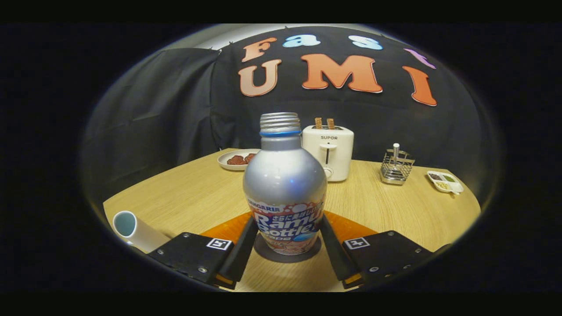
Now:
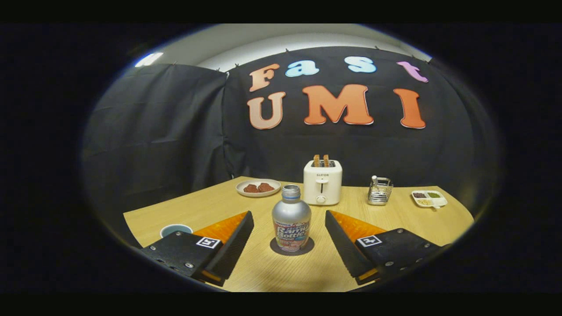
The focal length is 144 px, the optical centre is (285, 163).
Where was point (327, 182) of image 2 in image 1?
[335, 147]
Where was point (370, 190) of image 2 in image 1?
[385, 164]
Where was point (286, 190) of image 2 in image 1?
moved
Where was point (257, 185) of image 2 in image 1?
[244, 156]
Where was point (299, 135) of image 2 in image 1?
[296, 101]
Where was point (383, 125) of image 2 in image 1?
[393, 97]
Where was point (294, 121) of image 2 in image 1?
[290, 86]
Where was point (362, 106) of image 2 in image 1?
[370, 75]
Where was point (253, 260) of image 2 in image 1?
hidden
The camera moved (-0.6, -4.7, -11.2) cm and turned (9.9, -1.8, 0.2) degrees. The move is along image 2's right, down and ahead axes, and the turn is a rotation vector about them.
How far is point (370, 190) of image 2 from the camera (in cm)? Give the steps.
Match in image 1: (385, 164)
Lens distortion: too large to triangulate
Estimated depth ≈ 44.9 cm
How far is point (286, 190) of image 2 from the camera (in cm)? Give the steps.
Match in image 1: it moved, so can't triangulate
Estimated depth ≈ 22.6 cm
